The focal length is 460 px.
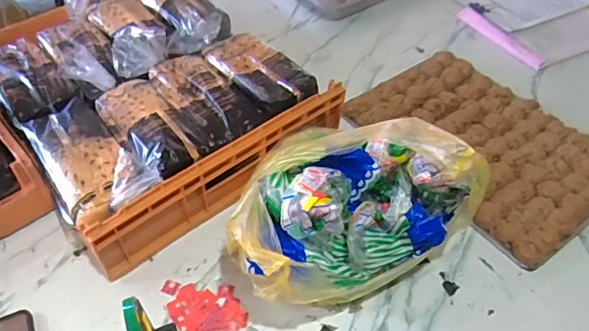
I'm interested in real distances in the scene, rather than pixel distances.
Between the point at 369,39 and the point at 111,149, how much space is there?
0.644 m

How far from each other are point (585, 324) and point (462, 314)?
173 mm

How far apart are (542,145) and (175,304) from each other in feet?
2.244

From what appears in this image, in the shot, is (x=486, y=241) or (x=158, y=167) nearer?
(x=158, y=167)

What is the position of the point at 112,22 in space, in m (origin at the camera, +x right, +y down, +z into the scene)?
(-0.359, -0.281, 0.901)

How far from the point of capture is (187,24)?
864 mm

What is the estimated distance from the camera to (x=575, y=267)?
0.717m

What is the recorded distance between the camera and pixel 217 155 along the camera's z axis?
0.668 m

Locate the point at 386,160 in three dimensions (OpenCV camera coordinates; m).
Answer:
(0.125, -0.007, 0.638)

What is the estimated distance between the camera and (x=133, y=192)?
61.4cm

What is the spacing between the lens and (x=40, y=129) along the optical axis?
69.9 centimetres

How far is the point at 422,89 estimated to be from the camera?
932 millimetres

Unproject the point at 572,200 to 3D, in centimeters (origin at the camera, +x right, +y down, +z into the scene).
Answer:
(45.7, 5.9, 78.1)

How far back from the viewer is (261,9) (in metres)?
1.169

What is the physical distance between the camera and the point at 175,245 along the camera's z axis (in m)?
0.708

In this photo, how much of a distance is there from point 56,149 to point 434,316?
1.946 feet

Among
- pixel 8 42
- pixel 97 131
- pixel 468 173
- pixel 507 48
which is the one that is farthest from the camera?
pixel 507 48

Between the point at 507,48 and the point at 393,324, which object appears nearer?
the point at 393,324

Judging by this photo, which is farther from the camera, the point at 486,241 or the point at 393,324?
the point at 486,241

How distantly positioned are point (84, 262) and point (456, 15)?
0.984 m

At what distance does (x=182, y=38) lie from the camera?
86.3 cm

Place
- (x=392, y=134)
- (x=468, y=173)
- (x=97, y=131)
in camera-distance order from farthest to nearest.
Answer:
(x=97, y=131) → (x=392, y=134) → (x=468, y=173)

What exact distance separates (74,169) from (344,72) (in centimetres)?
57.3
